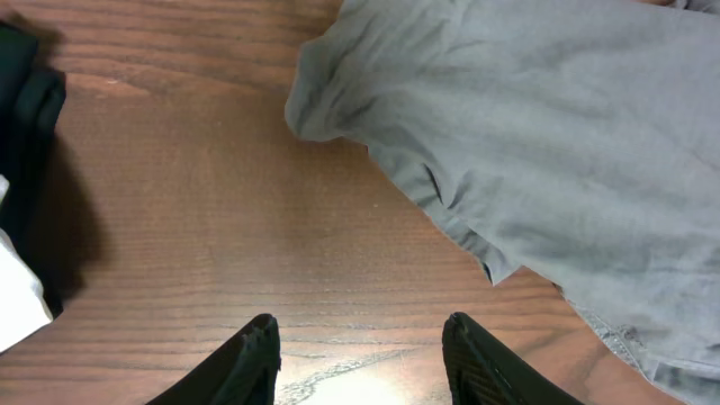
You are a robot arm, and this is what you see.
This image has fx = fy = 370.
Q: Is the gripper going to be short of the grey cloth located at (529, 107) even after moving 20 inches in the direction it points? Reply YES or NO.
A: NO.
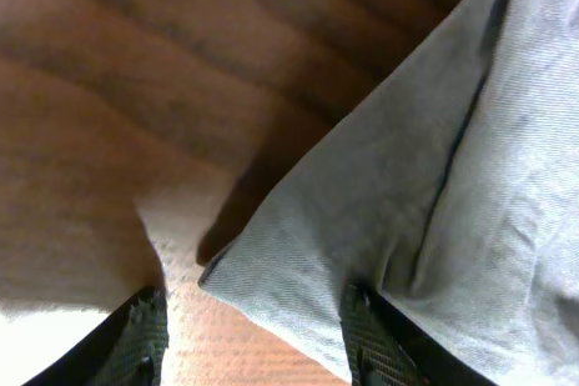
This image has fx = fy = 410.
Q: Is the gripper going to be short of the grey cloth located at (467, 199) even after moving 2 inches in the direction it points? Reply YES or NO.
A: NO.
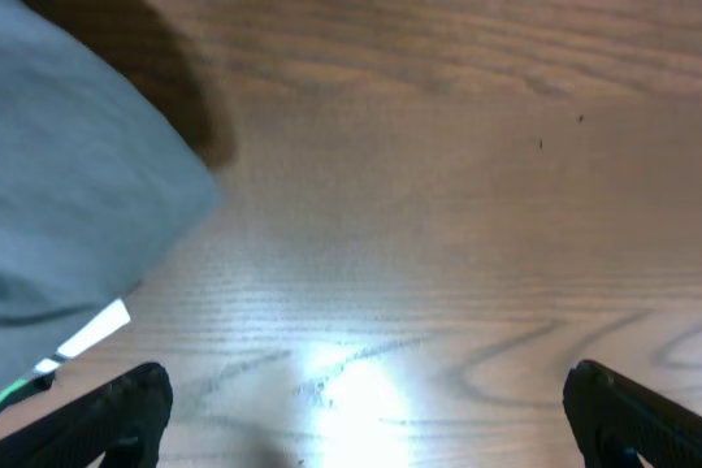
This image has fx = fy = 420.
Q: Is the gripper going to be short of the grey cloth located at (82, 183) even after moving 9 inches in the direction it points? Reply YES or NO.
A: NO.
